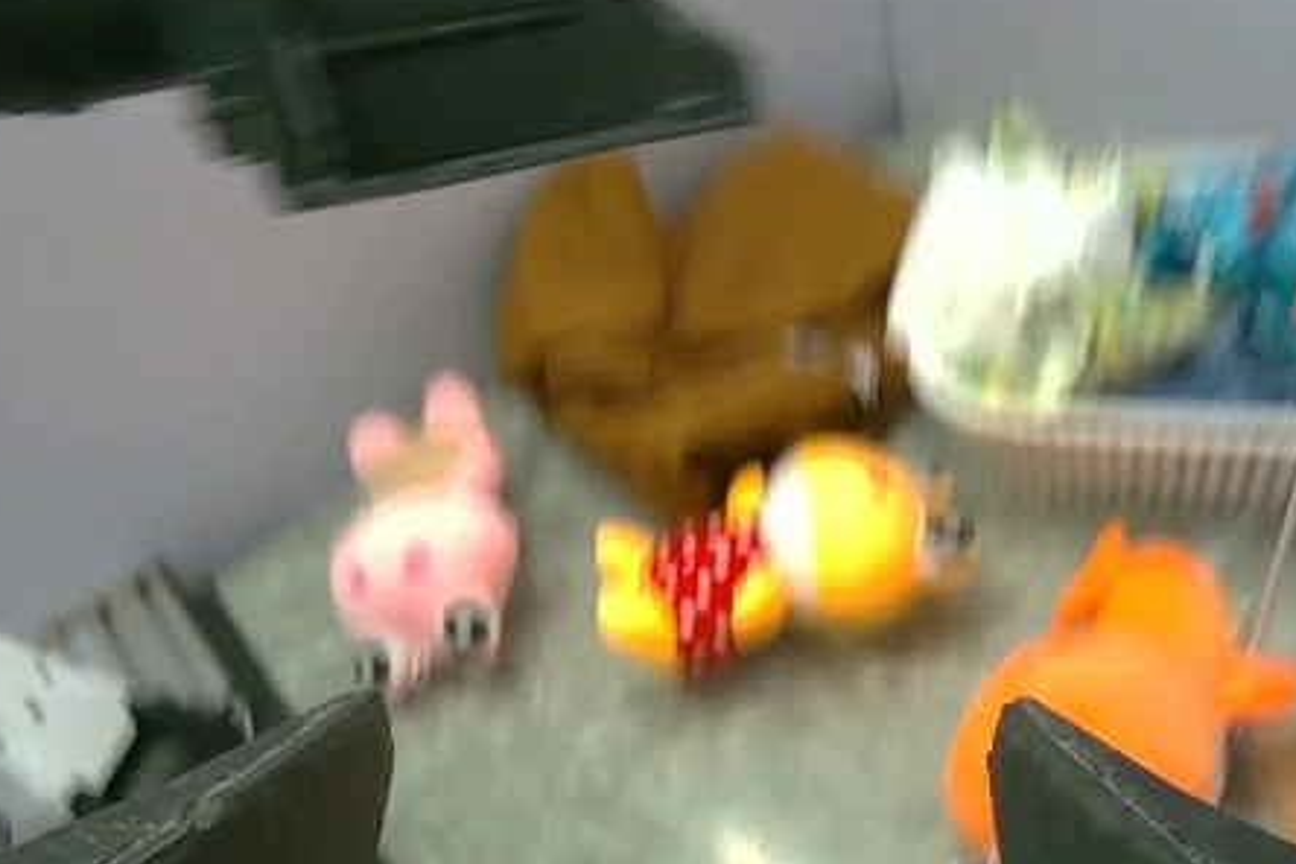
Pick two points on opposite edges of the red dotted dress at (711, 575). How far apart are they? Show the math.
Real size ≈ 8.0 cm
Edges: (692, 518), (737, 654)
Size in the image = √((737 − 692)² + (654 − 518)²) = 143 px
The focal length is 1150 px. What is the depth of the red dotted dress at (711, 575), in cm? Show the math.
Depth = focal length × real size / size in the image = 1150 × 8.0 / 143 = 64.3 cm
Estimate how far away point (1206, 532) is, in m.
0.641
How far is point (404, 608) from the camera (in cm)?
64.6
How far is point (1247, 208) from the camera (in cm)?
61.7
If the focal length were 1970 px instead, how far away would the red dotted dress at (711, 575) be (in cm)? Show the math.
Depth = focal length × real size / size in the image = 1970 × 8.0 / 143 = 110.2 cm
